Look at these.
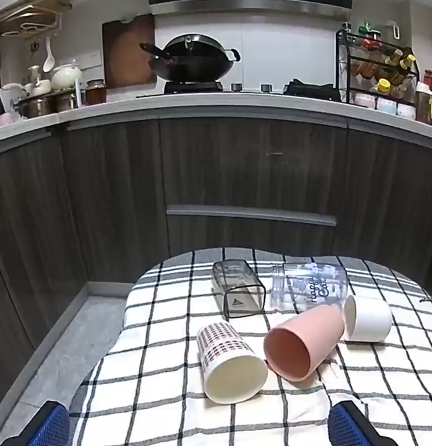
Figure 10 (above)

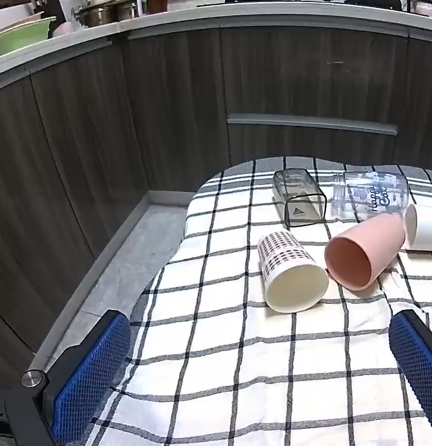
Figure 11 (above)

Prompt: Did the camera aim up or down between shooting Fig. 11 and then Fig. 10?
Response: up

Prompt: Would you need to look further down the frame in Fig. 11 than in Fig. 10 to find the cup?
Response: no

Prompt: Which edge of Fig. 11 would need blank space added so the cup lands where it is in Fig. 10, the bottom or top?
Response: top

